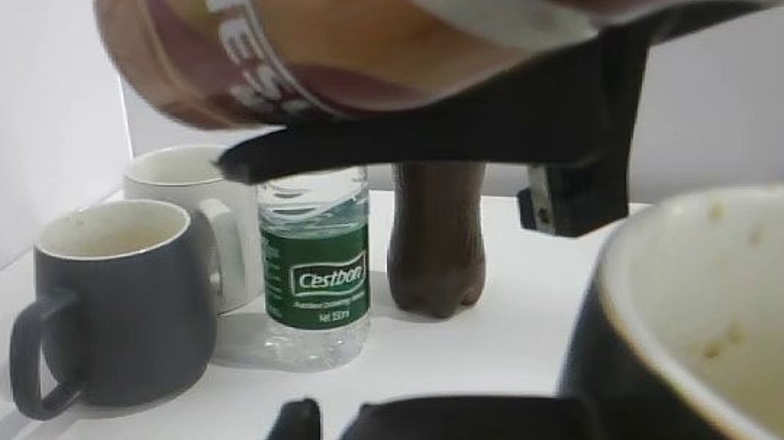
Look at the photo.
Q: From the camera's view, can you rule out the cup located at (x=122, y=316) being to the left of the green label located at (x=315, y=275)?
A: no
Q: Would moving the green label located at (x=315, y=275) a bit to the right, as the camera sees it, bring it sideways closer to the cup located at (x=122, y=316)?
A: no
